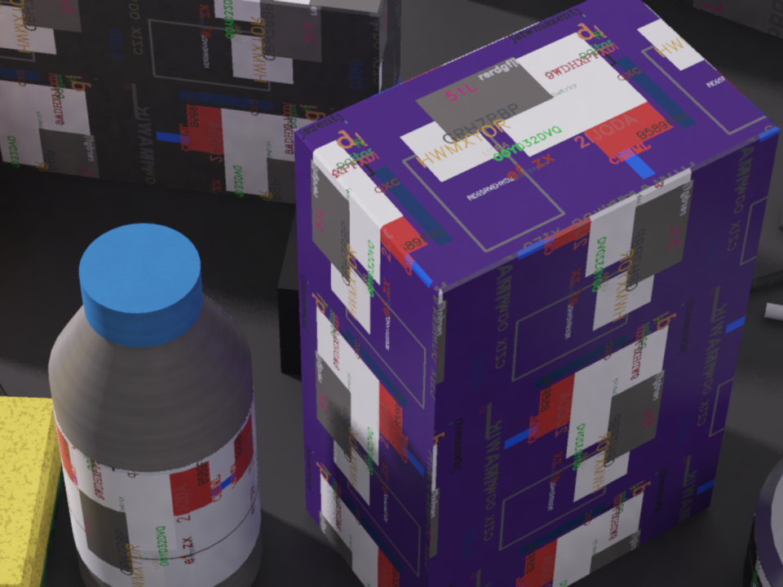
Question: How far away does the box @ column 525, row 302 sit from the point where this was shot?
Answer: The distance between the lens and the box @ column 525, row 302 is 55.1 centimetres.

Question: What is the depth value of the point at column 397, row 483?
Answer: The distance from the camera to the point at column 397, row 483 is 60.3 centimetres.

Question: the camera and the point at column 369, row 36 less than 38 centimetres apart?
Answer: no

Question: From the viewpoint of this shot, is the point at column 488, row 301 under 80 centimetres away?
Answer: yes

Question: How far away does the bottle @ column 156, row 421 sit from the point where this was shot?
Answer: The bottle @ column 156, row 421 sits 58.6 centimetres from the camera.

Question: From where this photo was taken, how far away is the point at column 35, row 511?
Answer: The point at column 35, row 511 appears at a camera distance of 64.8 centimetres.

